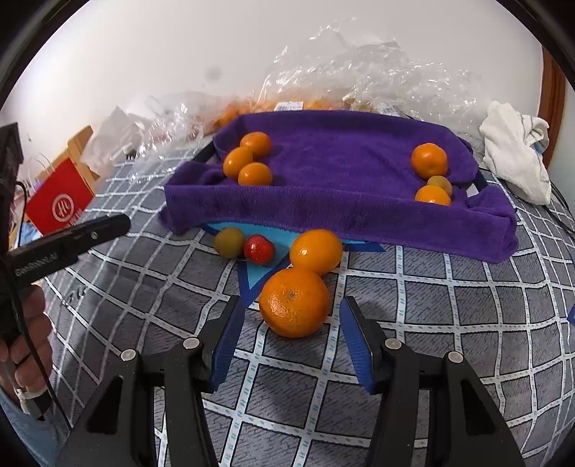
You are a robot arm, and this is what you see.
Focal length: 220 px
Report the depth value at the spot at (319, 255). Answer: Approx. 138 mm.
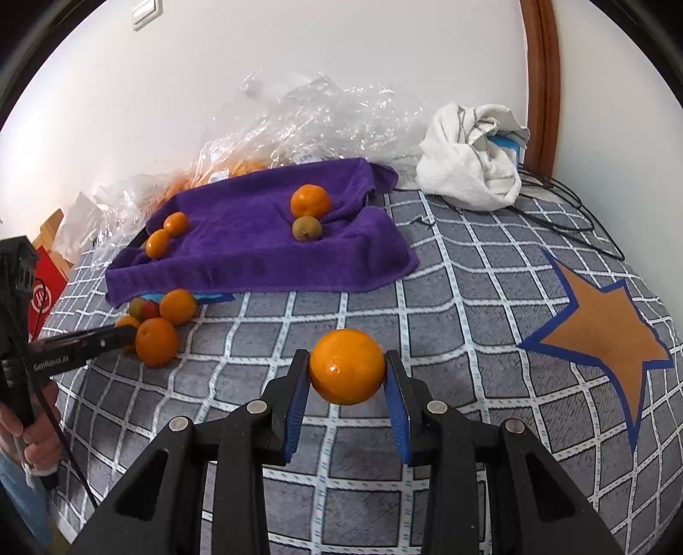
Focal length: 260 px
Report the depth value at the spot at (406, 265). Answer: Approx. 212 mm.
